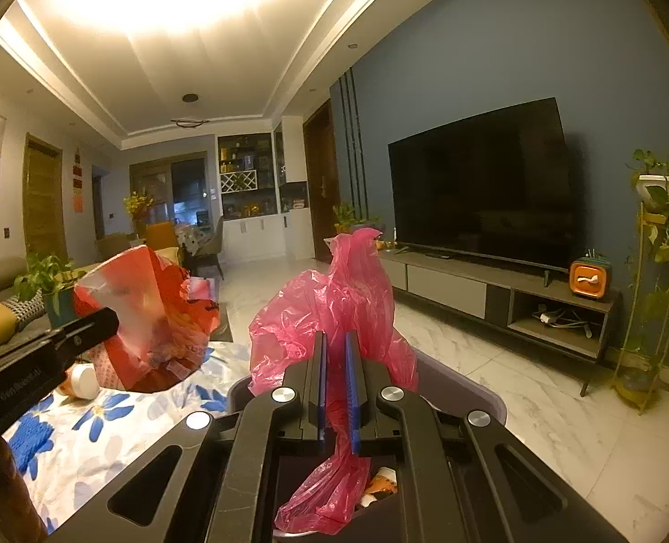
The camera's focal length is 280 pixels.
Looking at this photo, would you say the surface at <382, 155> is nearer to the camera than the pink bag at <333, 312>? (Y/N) N
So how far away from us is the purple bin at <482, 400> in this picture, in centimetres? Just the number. 21.8
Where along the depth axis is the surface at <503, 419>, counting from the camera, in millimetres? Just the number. 179
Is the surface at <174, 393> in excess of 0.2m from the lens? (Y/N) Y
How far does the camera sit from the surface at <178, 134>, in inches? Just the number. 156.5
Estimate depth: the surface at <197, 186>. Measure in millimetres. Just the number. 4479
